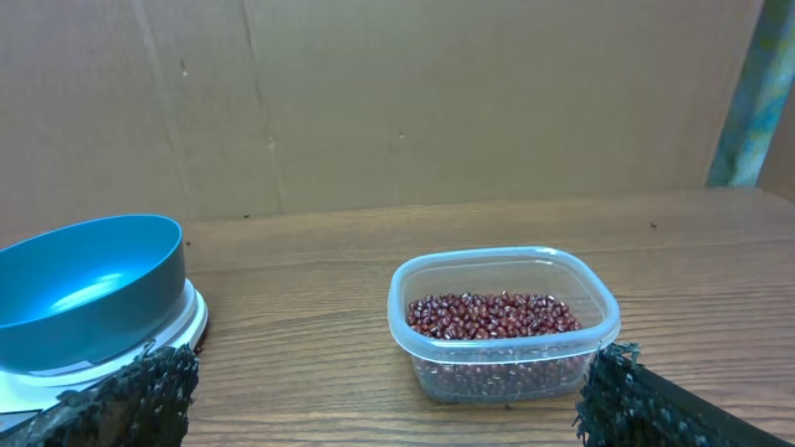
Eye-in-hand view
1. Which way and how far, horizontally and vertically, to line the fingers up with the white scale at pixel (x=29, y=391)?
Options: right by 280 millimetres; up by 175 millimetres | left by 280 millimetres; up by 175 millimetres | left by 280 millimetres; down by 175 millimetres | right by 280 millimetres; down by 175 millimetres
left by 280 millimetres; down by 175 millimetres
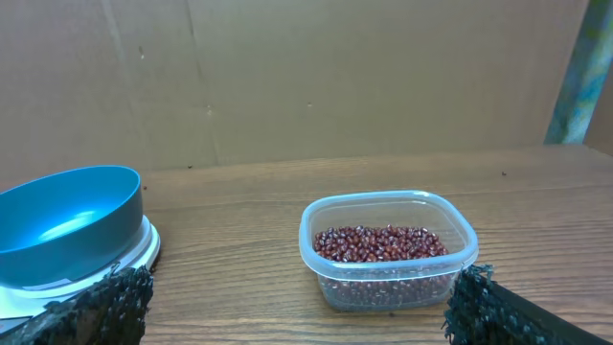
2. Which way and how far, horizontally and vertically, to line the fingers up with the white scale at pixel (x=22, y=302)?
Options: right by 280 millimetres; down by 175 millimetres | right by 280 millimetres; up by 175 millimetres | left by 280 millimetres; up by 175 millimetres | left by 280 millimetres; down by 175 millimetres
left by 280 millimetres; down by 175 millimetres
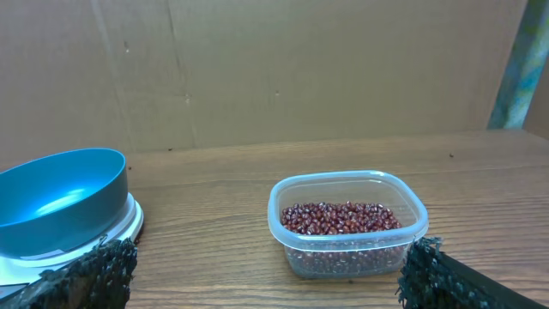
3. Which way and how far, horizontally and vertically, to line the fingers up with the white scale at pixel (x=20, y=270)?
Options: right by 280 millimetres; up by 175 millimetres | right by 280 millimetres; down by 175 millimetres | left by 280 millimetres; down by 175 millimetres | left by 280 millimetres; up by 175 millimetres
left by 280 millimetres; down by 175 millimetres
